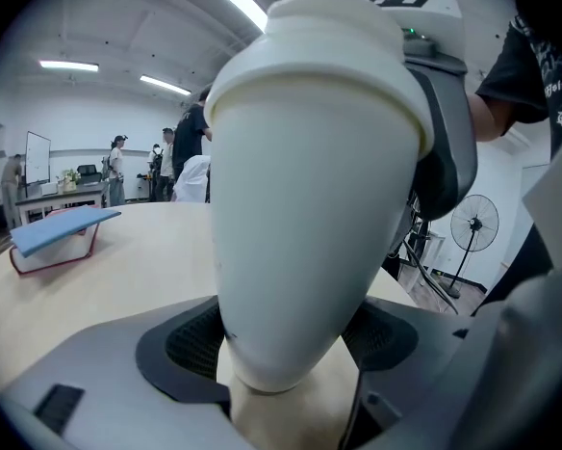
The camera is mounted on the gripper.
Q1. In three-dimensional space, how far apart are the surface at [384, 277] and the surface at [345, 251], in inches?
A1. about 12.9 inches

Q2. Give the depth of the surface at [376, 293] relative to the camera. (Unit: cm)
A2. about 22.0 centimetres

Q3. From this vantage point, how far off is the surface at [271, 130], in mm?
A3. about 41 millimetres

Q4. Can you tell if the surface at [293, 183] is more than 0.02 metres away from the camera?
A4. yes

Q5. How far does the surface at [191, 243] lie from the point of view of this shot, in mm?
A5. about 304 millimetres

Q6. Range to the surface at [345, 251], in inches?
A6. about 1.9 inches

